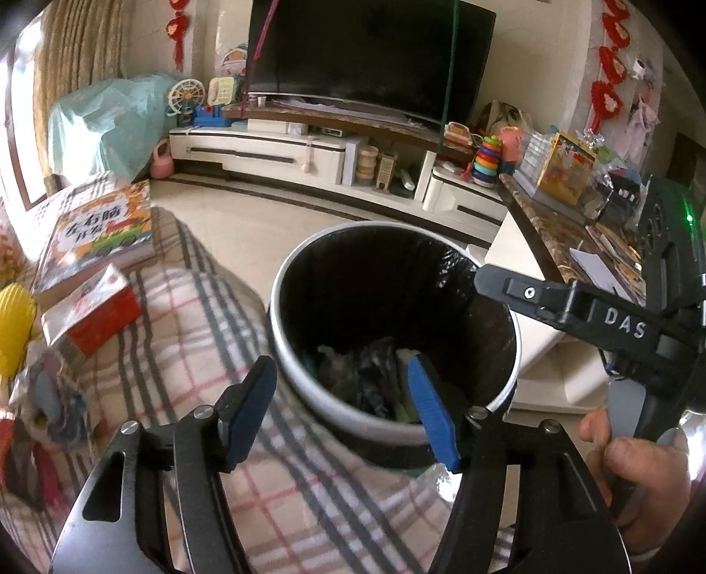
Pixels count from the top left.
Can you see the round trash bin? Yes or no?
Yes.
How far off is the marble-topped table at (569, 234) from whoever took this picture? Give it in m.
0.528 m, roughly.
So how far away from us is the plaid cloth at (177, 336) in this picture? Give it in m.
Its depth is about 0.162 m.
